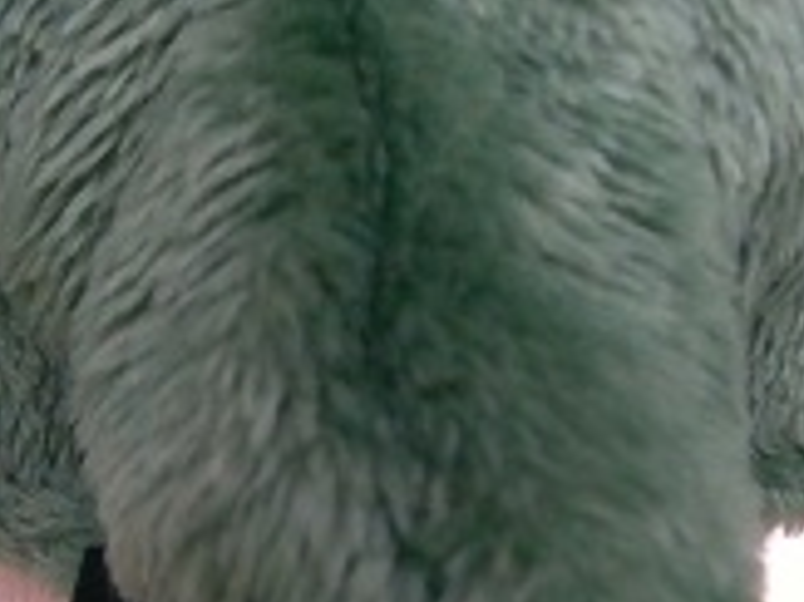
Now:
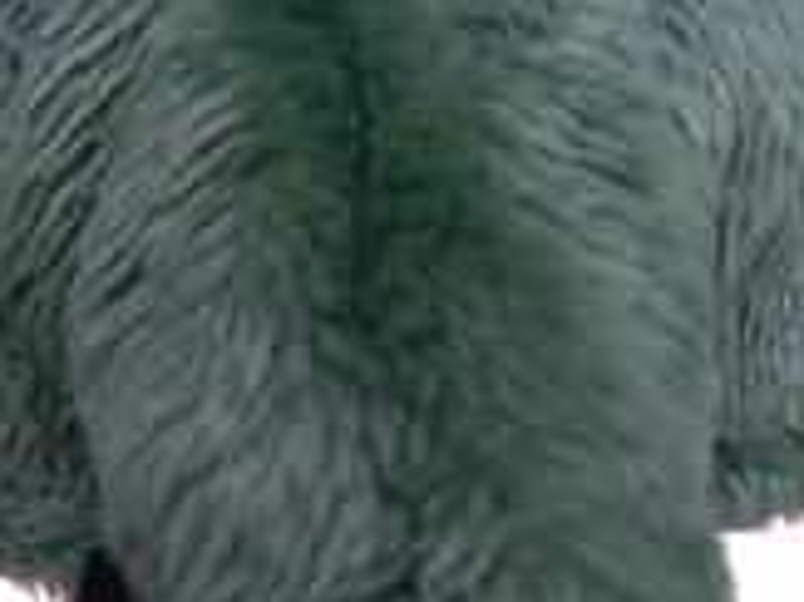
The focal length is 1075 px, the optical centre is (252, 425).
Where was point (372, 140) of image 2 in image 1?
moved
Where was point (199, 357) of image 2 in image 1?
moved
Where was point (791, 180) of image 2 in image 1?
moved
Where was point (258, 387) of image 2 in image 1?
moved
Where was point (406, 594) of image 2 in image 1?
moved
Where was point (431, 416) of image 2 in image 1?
moved
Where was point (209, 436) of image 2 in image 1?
moved
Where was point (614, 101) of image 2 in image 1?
moved
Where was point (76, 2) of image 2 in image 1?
moved
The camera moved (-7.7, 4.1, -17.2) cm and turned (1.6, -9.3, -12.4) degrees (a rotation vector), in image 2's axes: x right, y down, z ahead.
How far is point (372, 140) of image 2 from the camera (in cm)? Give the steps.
Match in image 1: it moved, so can't triangulate
Depth ≈ 7.2 cm
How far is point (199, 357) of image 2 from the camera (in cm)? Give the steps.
Match in image 1: it moved, so can't triangulate
Depth ≈ 7.2 cm
